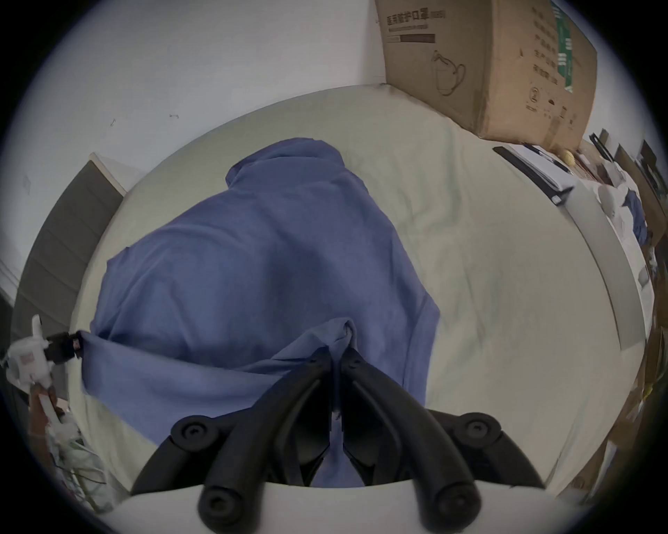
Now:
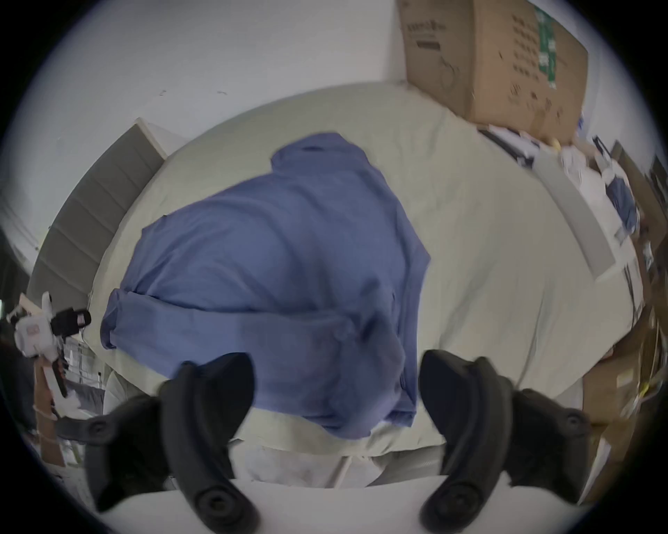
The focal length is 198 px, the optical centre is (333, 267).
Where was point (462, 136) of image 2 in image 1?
[483, 158]
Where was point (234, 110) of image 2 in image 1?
[187, 133]
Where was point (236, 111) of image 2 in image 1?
[189, 134]
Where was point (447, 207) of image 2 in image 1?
[494, 329]
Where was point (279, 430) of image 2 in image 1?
out of view
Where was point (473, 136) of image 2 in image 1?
[495, 155]
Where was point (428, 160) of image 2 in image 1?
[453, 217]
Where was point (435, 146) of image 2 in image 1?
[456, 182]
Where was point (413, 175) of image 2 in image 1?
[436, 260]
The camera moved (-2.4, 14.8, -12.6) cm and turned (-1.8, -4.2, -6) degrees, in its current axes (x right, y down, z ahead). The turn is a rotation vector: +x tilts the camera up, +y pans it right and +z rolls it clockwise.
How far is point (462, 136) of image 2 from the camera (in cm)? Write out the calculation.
In image 1: (483, 158)
Lens distortion: too large to triangulate
Estimated depth ≈ 32.8 cm
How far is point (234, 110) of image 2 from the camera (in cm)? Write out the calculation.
In image 1: (187, 133)
Lens distortion: too large to triangulate
Estimated depth ≈ 74.5 cm
